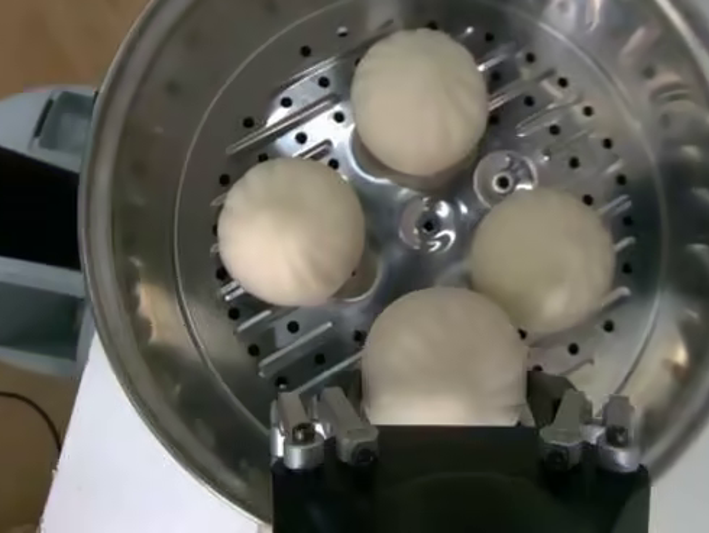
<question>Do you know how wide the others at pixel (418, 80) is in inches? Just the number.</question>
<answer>2.8</answer>
